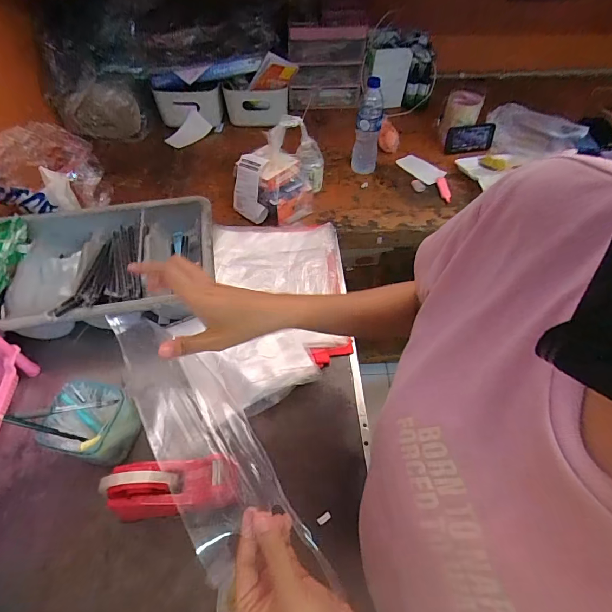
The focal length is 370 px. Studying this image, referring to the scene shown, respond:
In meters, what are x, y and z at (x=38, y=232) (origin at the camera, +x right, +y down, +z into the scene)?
(-0.551, -0.153, 0.760)

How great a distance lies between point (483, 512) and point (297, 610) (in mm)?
157

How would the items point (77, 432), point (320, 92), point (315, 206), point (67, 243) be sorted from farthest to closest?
point (320, 92), point (315, 206), point (67, 243), point (77, 432)

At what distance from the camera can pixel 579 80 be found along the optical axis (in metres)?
1.176

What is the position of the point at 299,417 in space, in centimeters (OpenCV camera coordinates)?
(-1.0, 18.6, 61.3)

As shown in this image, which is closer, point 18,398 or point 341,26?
point 18,398

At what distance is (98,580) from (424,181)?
1073 mm

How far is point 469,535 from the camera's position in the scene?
0.222 metres

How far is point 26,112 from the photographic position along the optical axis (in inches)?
39.87

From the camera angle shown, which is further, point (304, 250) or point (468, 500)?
point (304, 250)

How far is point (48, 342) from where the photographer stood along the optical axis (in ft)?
2.217

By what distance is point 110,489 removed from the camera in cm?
45.8

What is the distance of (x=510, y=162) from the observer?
3.469 feet

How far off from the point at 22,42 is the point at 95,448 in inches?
40.30

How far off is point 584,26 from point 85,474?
5.797ft

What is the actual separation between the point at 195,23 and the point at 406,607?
4.107 feet

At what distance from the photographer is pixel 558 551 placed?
0.599 feet

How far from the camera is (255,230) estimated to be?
84.9 cm

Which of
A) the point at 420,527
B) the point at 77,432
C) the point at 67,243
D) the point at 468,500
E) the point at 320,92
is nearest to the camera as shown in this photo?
the point at 468,500

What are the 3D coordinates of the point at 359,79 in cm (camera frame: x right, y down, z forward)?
(17.4, -74.1, 120.4)

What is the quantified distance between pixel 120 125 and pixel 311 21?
638 mm

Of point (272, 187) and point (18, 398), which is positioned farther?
point (272, 187)

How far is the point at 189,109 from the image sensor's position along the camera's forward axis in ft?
3.574
